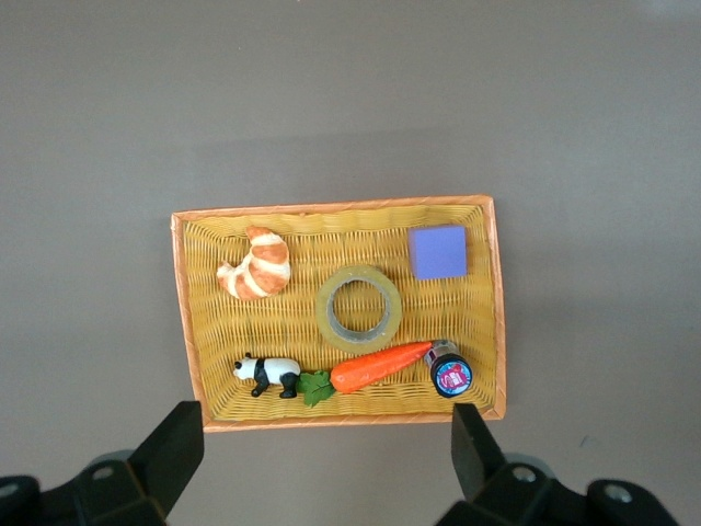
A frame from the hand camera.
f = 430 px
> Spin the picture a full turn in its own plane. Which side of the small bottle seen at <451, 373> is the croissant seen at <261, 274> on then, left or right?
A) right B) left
B
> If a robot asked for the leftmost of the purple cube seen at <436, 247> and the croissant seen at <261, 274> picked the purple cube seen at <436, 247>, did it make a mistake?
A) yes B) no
A
